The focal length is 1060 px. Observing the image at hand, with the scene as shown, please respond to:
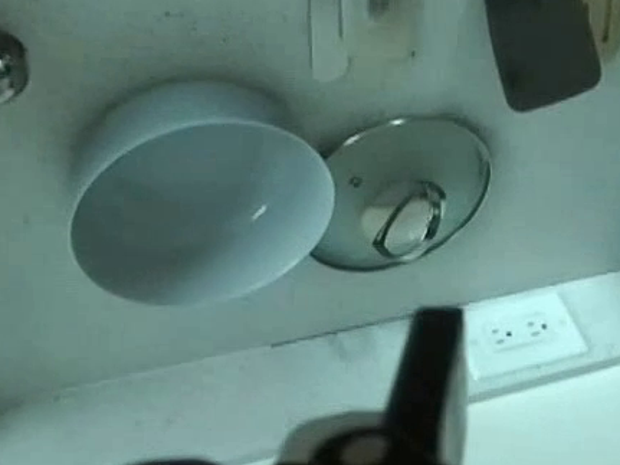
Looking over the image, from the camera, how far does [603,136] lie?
0.912m

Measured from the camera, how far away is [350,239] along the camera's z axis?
2.916 ft

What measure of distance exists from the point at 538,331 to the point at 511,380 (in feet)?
0.213

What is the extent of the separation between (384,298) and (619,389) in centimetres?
24.6

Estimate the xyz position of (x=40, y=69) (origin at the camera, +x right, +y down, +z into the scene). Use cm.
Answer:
(-16.1, -10.1, 70.9)

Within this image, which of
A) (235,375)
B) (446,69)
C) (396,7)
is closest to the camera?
(396,7)

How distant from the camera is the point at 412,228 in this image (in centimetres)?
88.1

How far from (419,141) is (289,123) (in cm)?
13.2

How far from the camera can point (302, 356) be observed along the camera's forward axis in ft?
3.258

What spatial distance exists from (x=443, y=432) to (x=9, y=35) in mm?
597

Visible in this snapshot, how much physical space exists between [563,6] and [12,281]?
44.9 cm

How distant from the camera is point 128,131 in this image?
27.71 inches

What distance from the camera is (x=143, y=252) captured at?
2.663 ft

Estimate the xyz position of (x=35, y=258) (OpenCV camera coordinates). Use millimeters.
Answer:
(-192, 19, 828)

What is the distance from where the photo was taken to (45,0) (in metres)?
0.674

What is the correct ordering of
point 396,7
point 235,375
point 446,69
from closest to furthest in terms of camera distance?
point 396,7, point 446,69, point 235,375

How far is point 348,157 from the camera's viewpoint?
0.825m

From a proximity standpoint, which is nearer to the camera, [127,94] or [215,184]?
[127,94]

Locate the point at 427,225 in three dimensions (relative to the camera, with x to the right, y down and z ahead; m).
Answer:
(0.098, -0.006, 0.884)

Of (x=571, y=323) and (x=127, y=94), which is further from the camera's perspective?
(x=571, y=323)

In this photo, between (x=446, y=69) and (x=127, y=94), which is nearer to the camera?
(x=127, y=94)

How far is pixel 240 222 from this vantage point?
32.76 inches

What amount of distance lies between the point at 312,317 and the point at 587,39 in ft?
1.236
